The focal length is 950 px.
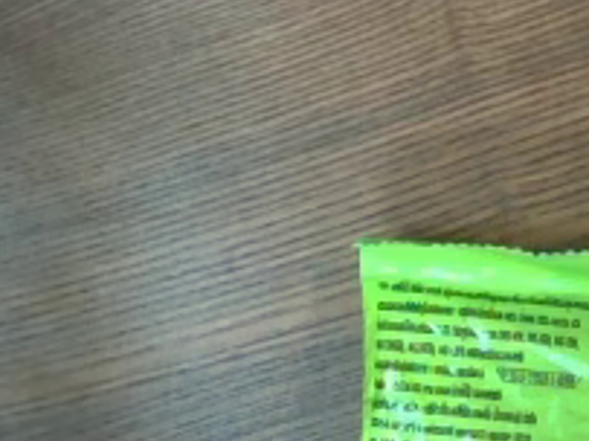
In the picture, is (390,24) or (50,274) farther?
(50,274)

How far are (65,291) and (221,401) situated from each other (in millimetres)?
55

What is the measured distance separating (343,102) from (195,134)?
42 millimetres

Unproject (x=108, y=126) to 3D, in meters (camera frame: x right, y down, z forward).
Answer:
(-0.051, -0.025, 0.269)

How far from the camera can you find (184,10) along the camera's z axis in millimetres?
263

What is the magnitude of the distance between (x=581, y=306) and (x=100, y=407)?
0.139 meters

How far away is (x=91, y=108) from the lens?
270 millimetres

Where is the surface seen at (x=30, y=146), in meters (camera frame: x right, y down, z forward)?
(-0.073, -0.020, 0.274)

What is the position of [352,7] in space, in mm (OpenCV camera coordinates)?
(16, -55, 254)

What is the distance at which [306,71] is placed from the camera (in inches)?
10.11

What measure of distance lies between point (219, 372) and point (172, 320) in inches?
0.77

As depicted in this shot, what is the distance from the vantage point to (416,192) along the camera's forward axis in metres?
0.251

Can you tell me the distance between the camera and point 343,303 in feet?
0.838

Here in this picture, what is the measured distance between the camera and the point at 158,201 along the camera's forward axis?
266 mm

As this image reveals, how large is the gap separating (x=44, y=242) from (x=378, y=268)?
0.100 metres

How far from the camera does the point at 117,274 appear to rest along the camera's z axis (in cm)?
26.9

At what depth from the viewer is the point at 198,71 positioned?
0.863 ft

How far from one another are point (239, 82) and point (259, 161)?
0.022 m

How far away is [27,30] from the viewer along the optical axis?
0.896 ft
